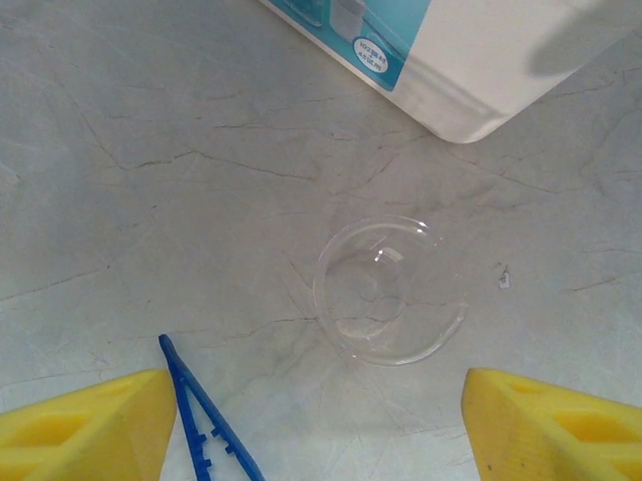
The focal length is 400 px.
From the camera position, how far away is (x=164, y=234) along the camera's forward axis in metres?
0.183

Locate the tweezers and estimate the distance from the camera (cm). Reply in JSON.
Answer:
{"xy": [187, 413], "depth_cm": 16.8}

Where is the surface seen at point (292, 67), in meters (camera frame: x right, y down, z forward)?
(-0.012, -0.090, 0.203)

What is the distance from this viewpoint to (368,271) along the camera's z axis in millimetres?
186

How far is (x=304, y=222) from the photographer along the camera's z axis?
0.189 metres

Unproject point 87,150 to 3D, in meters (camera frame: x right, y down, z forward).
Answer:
(-0.110, -0.044, 0.188)

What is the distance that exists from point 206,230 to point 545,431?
15.5 cm

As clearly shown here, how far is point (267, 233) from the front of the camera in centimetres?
18.6

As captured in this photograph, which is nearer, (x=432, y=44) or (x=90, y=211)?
(x=432, y=44)

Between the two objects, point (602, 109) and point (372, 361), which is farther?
point (602, 109)

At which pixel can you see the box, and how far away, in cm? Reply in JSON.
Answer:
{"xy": [502, 71], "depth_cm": 13.1}

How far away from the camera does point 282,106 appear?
0.198 metres

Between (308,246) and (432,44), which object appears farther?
(308,246)

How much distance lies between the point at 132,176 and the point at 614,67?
0.262m

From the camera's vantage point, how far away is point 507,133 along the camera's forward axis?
20.4 centimetres

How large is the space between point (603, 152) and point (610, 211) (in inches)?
1.27

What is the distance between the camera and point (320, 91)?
20.1 cm

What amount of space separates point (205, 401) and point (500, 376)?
0.426ft

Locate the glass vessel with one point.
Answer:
(389, 291)

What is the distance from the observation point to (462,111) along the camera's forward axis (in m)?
0.164
